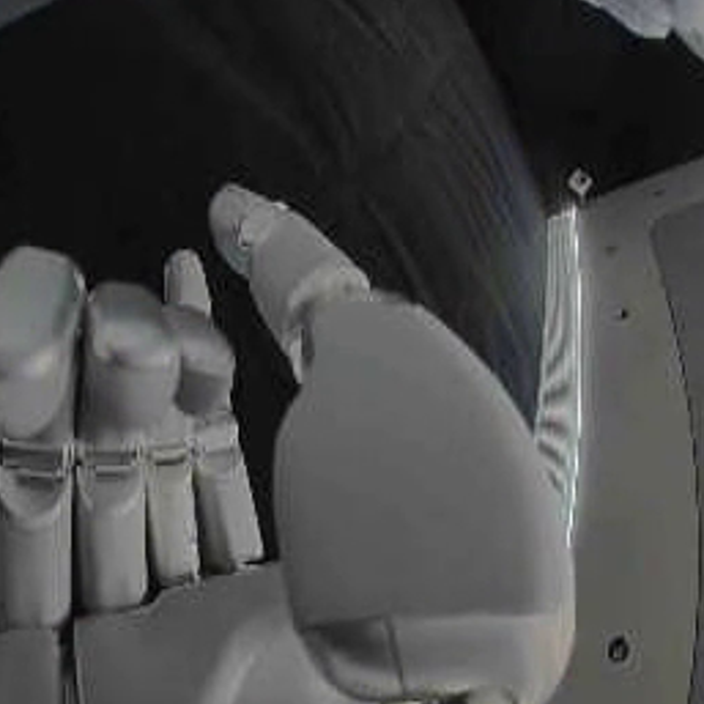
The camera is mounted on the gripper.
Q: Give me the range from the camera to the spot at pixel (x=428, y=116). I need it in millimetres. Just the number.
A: 1388
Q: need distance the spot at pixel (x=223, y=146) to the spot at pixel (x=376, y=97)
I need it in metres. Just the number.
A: 0.658
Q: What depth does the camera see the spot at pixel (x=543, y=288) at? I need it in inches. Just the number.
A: 90.8
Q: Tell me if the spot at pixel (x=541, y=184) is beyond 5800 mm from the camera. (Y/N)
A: N
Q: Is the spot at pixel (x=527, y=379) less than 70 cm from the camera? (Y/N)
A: N
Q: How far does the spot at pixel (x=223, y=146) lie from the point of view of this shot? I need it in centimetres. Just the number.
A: 68.8
